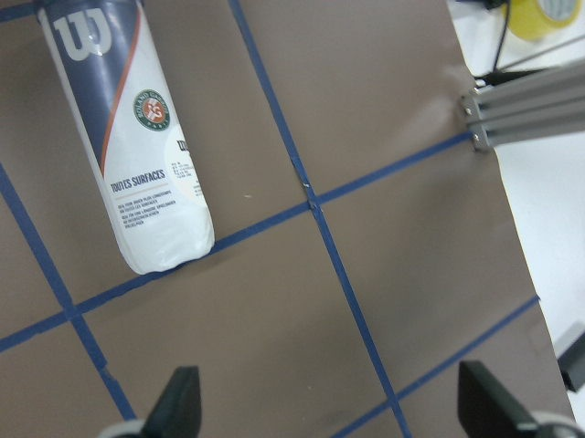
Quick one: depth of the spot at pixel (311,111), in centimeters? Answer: 42.4 cm
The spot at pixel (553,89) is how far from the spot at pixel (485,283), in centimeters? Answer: 23.1 cm
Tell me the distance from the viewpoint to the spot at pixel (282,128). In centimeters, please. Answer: 41.5 cm
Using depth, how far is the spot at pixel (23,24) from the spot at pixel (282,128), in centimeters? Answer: 23.0 cm
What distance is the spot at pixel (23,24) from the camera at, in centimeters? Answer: 33.7 cm
